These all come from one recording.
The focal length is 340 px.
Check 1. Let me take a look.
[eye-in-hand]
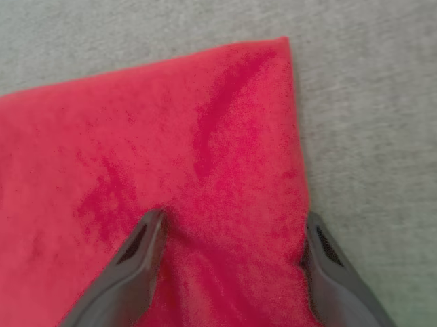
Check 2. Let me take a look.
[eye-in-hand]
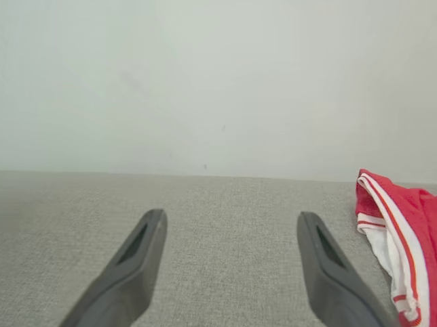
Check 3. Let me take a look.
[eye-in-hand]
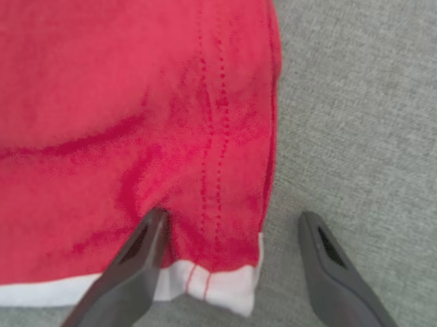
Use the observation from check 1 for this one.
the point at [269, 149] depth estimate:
96 mm
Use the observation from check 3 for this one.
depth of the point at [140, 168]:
96 mm
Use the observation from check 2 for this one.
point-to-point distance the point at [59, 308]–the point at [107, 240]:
73 mm
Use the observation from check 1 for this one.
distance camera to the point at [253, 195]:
95 mm
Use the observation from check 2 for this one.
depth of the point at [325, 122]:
615 mm
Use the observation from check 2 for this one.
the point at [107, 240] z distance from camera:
286 mm
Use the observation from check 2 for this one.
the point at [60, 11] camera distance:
598 mm
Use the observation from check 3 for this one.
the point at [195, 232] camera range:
89 mm
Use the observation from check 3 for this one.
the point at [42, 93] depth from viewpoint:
101 mm
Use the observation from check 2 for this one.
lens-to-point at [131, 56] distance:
613 mm
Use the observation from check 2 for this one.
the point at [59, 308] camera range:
222 mm
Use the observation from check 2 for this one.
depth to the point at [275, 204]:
342 mm
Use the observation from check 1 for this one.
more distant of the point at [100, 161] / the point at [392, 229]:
the point at [100, 161]
